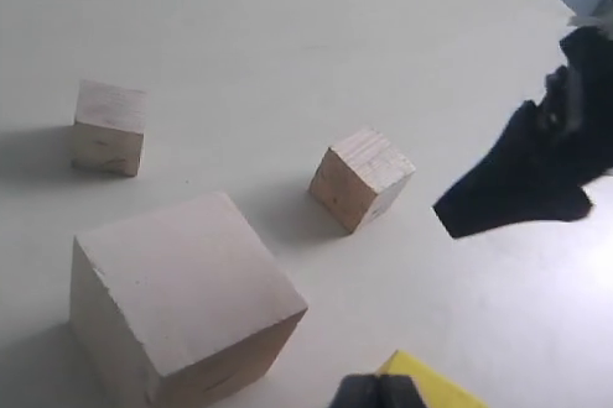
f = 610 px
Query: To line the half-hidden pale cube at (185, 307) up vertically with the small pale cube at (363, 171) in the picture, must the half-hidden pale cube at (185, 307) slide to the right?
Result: Yes
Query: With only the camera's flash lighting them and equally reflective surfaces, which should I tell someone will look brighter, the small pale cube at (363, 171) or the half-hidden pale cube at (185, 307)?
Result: The half-hidden pale cube
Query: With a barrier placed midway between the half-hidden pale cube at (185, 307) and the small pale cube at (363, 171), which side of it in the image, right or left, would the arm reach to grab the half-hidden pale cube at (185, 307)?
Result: Left
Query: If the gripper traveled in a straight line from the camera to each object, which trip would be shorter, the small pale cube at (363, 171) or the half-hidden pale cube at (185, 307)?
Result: The half-hidden pale cube
